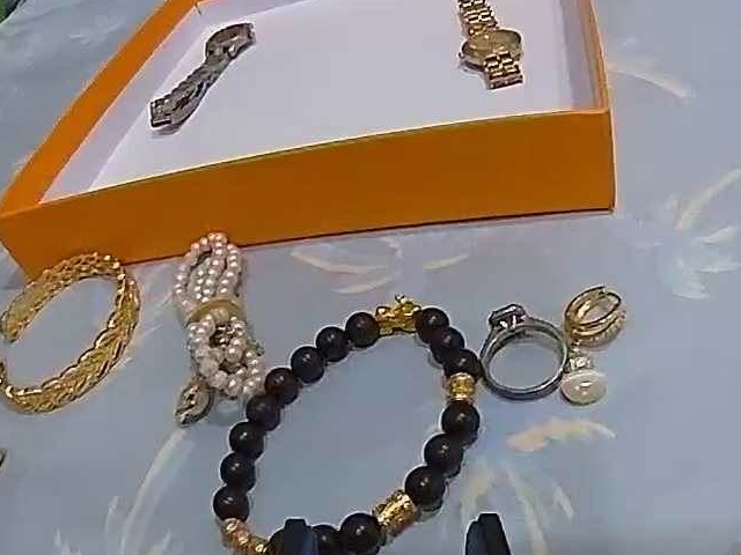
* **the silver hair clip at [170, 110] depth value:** 28 cm
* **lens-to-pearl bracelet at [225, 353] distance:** 18 cm
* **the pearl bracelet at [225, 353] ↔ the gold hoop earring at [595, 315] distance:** 9 cm
